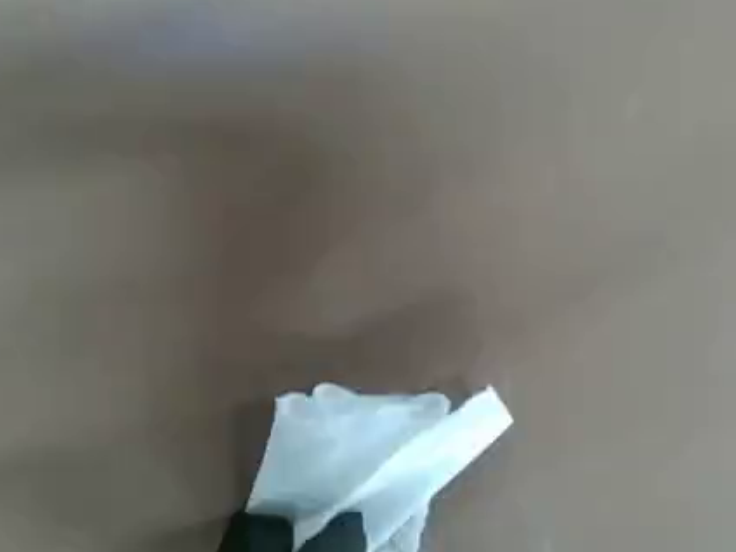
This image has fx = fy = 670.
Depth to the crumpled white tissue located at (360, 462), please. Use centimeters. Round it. 16cm
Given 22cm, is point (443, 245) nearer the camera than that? yes
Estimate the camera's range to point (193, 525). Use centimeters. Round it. 16cm
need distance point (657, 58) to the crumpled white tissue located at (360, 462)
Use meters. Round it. 0.11m
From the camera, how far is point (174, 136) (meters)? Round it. 0.13m
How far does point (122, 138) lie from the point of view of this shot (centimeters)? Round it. 13cm
